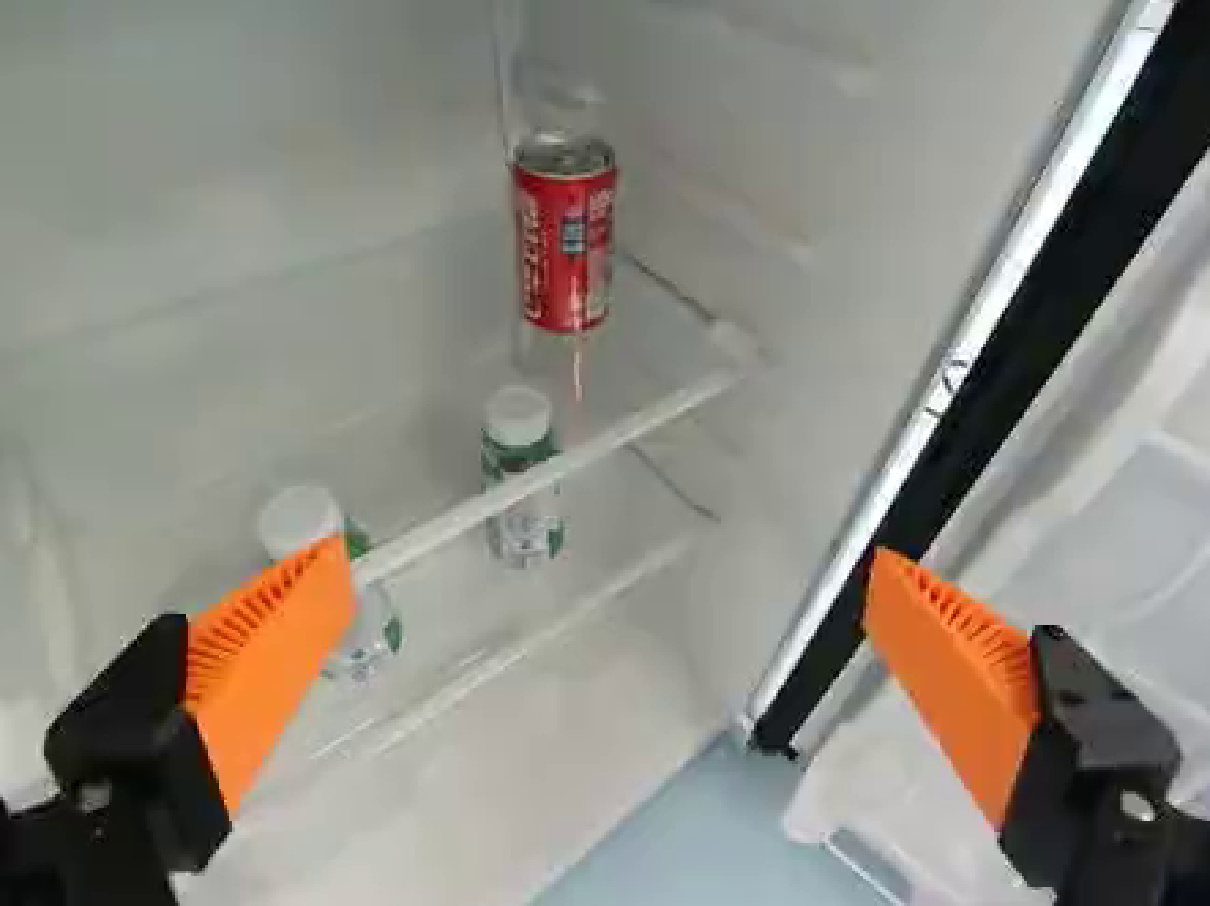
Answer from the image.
> How wide is the red can, so I know how far to open the claw (inches)?
Just about 2.0 inches.
> how long is the red can
In inches, please.
Roughly 4.3 inches at its longest.
> Quick one: depth of the small bottle seen at column 301, row 514 (inches)?
Estimated at 13.1 inches.
